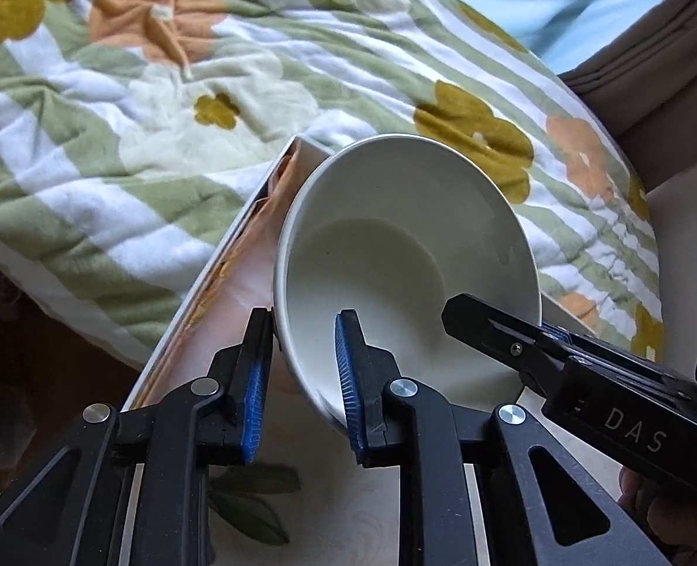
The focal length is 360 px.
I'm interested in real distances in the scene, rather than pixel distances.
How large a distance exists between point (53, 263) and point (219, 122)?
26.1 cm

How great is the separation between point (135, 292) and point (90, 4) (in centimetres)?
42.5

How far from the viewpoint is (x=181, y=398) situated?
0.236 ft

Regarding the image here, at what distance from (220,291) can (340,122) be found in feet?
1.156

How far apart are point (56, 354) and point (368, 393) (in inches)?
34.14

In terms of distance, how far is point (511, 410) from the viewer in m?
0.074

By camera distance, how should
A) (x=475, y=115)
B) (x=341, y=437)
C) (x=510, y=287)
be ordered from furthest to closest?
(x=475, y=115), (x=341, y=437), (x=510, y=287)

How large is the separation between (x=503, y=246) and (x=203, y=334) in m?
0.132

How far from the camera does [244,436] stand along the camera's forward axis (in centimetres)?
7.0

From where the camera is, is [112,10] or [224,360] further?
[112,10]

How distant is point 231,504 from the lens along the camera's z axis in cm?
13.7

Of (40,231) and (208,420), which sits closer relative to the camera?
(208,420)

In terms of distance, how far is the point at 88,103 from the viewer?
0.313m

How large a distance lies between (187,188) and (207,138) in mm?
79

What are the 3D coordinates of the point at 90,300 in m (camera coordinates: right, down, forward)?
(-0.272, 0.029, 0.314)

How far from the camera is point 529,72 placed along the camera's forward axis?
70.2cm

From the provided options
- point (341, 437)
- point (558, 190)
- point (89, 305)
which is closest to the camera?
point (341, 437)

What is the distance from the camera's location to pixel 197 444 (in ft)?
0.213

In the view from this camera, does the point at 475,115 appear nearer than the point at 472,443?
No

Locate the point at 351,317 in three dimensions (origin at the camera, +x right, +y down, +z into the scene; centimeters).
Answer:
(0.1, 1.1, 11.3)

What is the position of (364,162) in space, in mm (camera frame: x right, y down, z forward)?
(6, -43, 124)

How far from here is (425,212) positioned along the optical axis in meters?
0.149

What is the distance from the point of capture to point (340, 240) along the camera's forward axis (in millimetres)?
145
